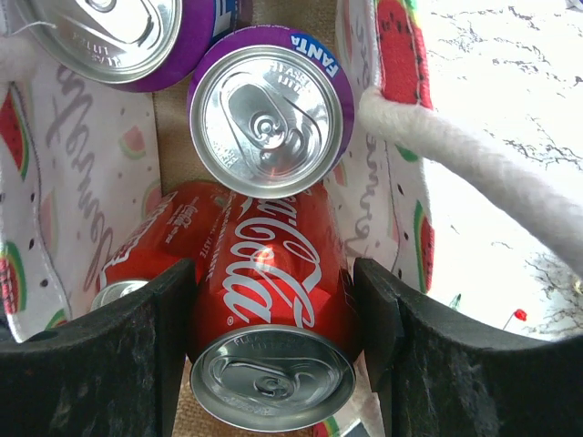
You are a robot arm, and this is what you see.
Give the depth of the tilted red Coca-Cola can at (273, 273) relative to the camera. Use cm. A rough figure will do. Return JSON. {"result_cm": 12}
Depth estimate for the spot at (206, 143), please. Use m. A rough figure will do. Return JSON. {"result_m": 0.13}
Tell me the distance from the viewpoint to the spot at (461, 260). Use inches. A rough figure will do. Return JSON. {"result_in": 11}
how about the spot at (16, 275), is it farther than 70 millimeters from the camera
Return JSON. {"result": true}
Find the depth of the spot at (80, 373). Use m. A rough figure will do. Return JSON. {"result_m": 0.06}
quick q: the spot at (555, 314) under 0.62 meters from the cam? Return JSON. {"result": true}
